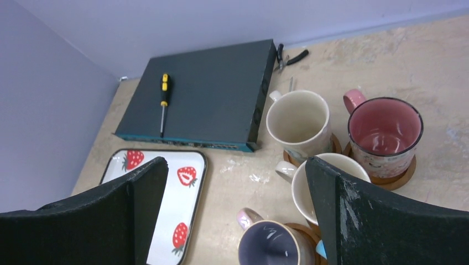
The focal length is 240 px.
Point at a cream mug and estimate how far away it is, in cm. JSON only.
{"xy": [298, 115], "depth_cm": 40.8}
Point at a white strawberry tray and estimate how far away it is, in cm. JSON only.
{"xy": [186, 161], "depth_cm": 59.5}
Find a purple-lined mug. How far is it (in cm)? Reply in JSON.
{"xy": [272, 245], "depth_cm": 41.4}
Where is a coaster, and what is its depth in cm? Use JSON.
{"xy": [393, 183], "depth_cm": 38.2}
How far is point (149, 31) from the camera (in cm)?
69.5
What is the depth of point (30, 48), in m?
0.705
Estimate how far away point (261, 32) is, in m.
0.626
